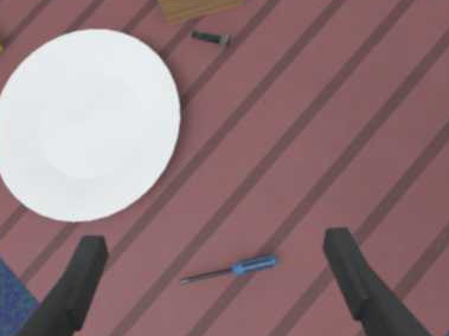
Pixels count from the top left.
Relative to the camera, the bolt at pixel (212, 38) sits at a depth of 34.9 centimetres.
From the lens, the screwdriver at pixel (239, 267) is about 31.1 centimetres away.
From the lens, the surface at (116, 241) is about 34.0 centimetres away.
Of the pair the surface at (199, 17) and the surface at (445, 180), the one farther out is the surface at (199, 17).
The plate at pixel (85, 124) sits 35.8 centimetres from the camera.
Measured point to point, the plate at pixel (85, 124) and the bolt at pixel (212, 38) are 17.7 centimetres apart.
